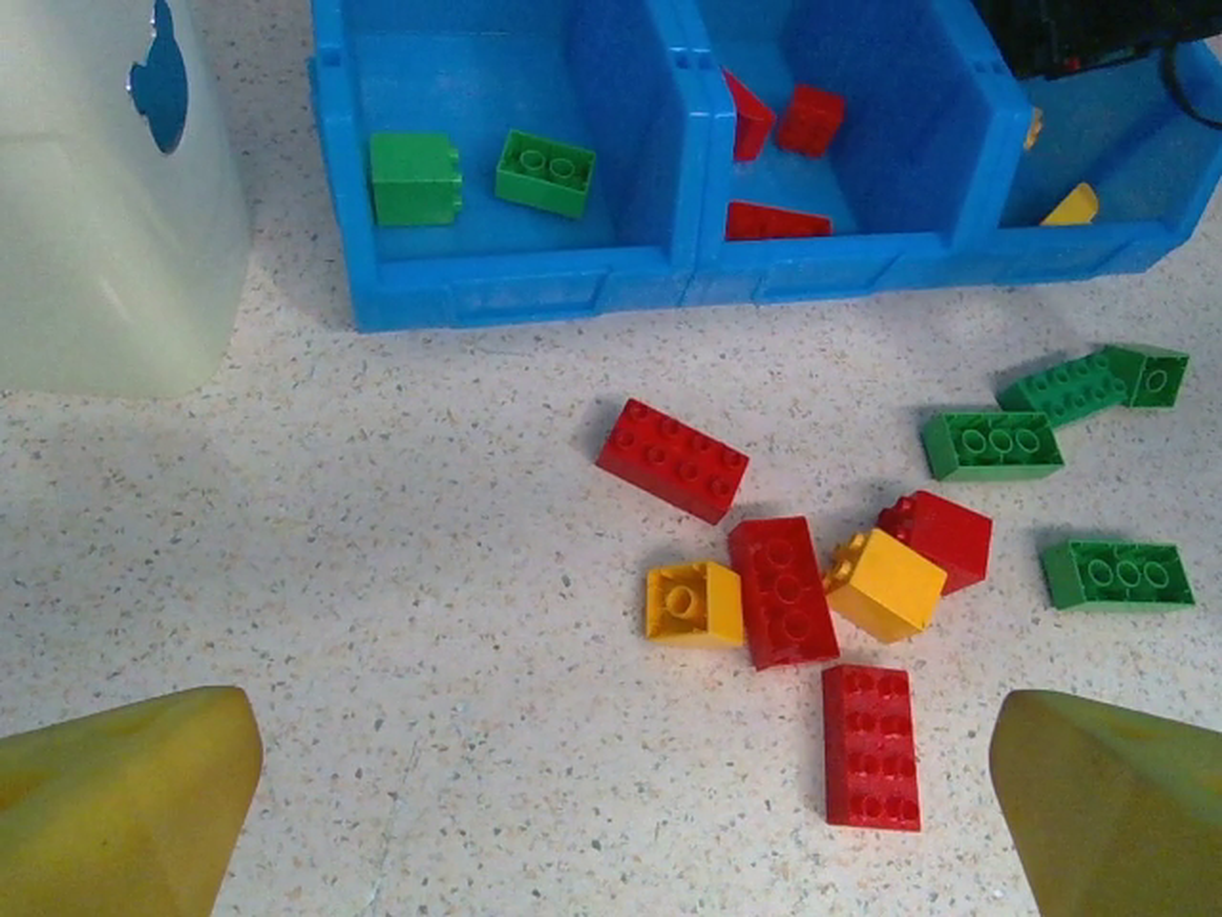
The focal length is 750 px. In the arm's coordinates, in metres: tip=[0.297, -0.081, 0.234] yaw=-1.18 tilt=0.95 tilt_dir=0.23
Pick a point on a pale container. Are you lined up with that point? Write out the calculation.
Pale container: pixel (105, 211)
Spot straight below the gripper: (501, 792)
Offset right in the image ≈ -0.144 m
Offset up in the image ≈ 0.160 m
Image right, in the arm's axes = (cos(yaw), sin(yaw)) = (cos(-1.18), sin(-1.18)) = (0.381, -0.925)
Image up, in the arm's axes = (-sin(yaw), cos(yaw)) = (0.925, 0.381)
Move = offset right · image right + offset up · image up = -0.144 · (0.381, -0.925) + 0.160 · (0.925, 0.381) = (0.093, 0.194) m
Target = tip + move = (0.297, -0.081) + (0.093, 0.194) = (0.390, 0.113) m
Length of the move = √(0.093² + 0.194²) = 0.215 m
Lined up (within 0.02 m)? 0.215 ≥ 0.02, so no
